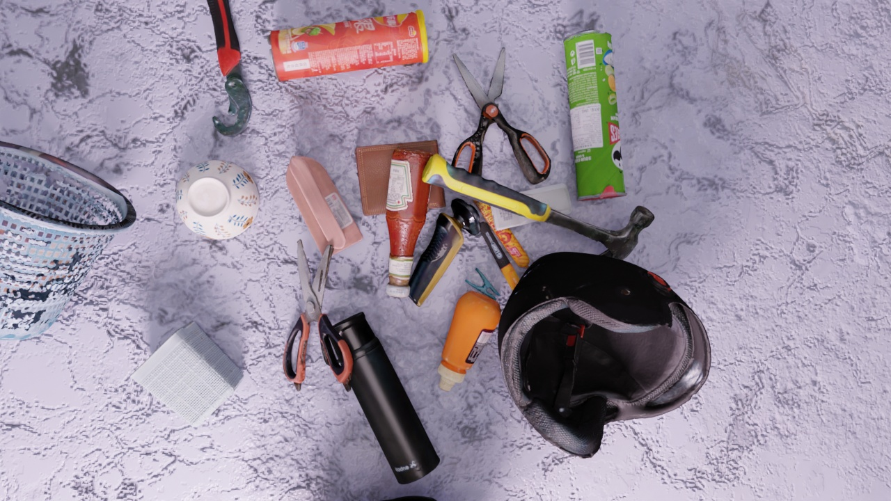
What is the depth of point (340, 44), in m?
0.857
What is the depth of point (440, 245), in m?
0.893
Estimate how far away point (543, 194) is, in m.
0.920
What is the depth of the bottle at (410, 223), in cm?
88.9
